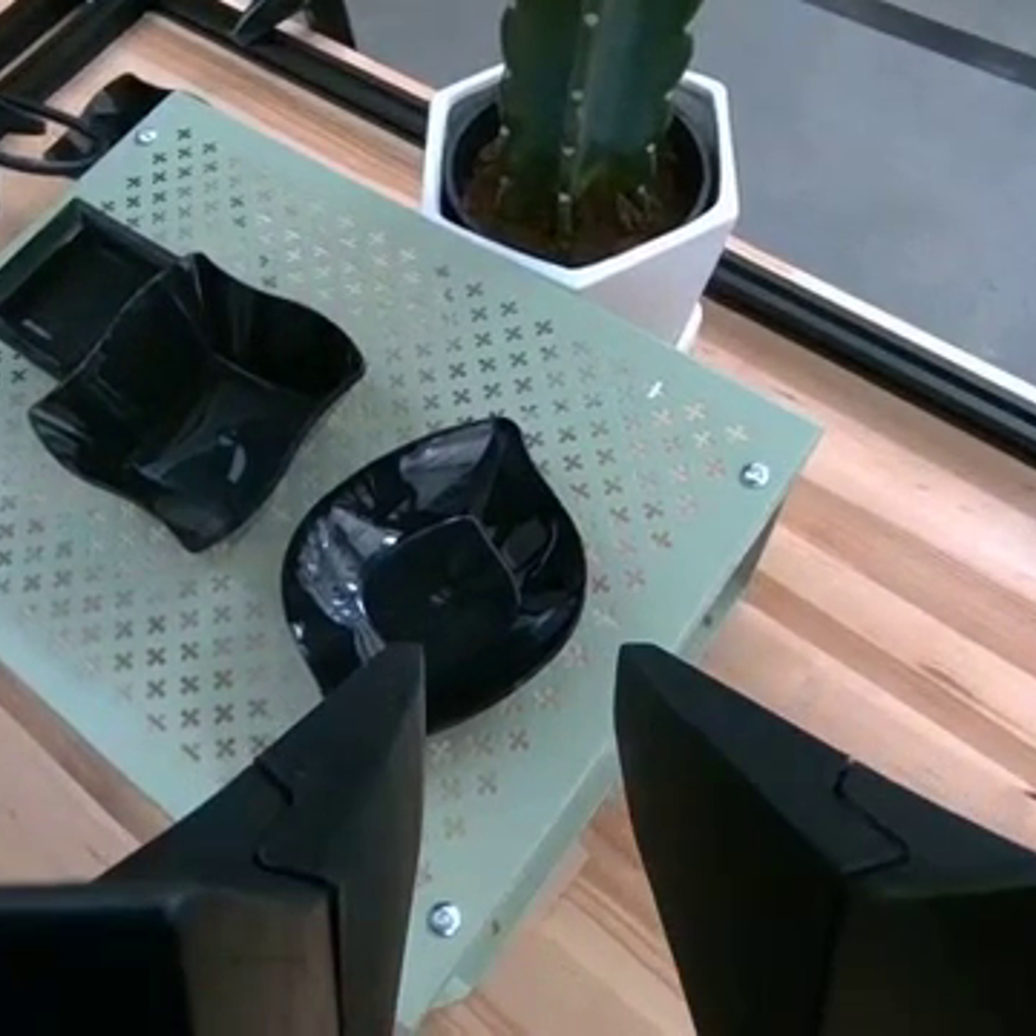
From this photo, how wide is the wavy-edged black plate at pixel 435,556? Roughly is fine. I'd estimate 9 cm.
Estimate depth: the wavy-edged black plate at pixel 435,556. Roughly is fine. Close to 28 cm.
